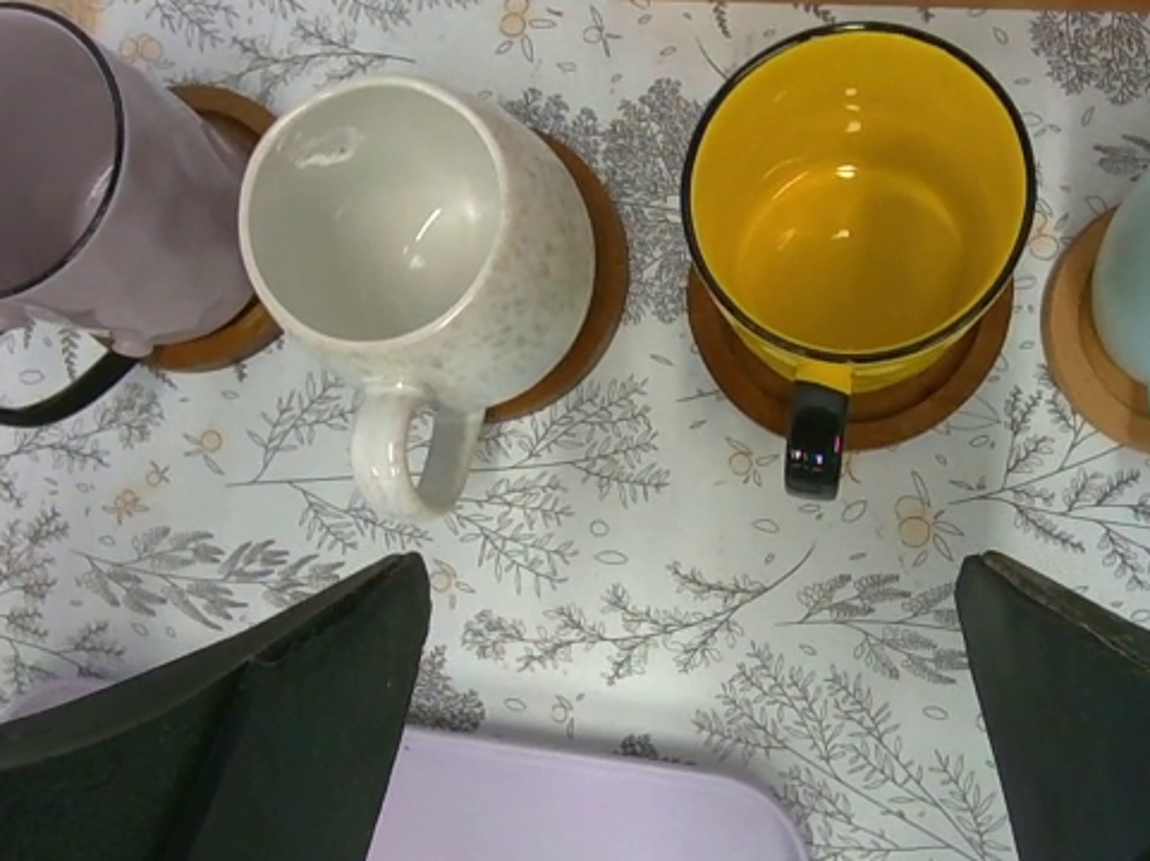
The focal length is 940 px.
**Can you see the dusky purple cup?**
yes

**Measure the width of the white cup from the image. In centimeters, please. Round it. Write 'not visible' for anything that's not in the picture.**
approx. 9 centimeters

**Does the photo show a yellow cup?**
yes

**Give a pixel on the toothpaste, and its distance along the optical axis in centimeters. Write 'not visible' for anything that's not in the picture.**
not visible

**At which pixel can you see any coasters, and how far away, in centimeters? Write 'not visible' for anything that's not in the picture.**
(x=952, y=388), 31 centimeters

